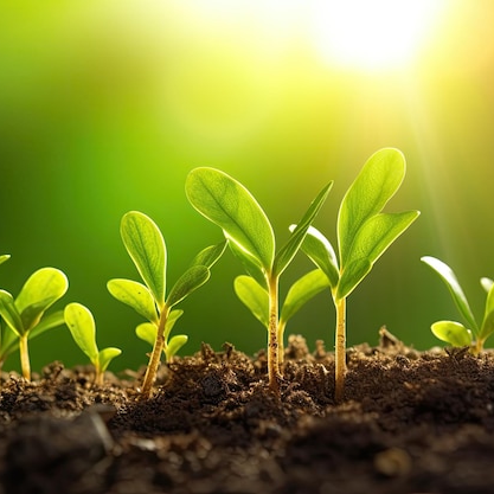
the small sprout at pixel (360, 238) measured length: 6 cm
the small sprout at pixel (360, 238) depth estimate: 27 cm
the green leaf at pixel (369, 196) len: 3 cm
the plant stem at pixel (273, 338) tip-to-tip length: 3 cm
lens-to-green leaf at pixel (369, 196) distance: 27 cm
the plant stem at pixel (273, 338) distance from viewpoint: 27 cm
